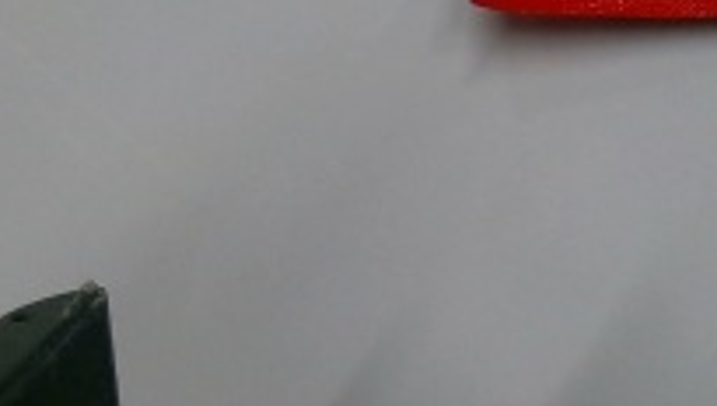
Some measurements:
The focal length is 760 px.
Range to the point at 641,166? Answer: approximately 0.147m
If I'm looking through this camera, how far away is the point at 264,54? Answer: approximately 0.184m
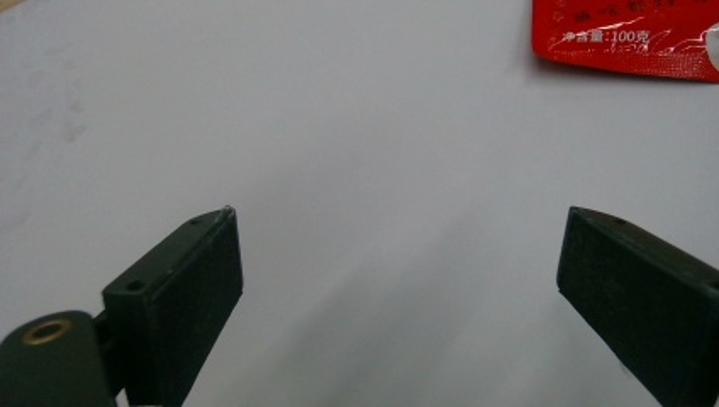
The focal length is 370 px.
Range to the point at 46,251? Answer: approximately 0.166m
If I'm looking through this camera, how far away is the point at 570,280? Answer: approximately 0.093m
